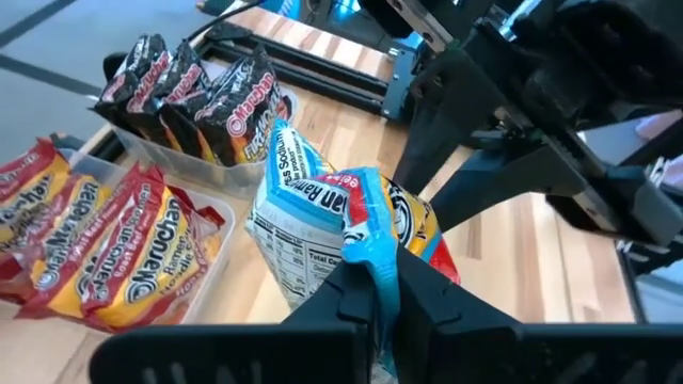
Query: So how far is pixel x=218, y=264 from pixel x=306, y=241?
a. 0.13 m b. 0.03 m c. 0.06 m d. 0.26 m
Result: d. 0.26 m
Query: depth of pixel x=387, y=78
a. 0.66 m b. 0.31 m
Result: a. 0.66 m
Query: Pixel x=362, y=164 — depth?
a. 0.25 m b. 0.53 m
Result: b. 0.53 m
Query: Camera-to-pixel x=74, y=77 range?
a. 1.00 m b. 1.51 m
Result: b. 1.51 m
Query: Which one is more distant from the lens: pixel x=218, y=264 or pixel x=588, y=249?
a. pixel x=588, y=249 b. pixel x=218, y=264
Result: a. pixel x=588, y=249
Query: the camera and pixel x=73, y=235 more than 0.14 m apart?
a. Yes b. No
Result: a. Yes
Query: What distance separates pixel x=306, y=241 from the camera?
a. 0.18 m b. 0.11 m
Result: b. 0.11 m
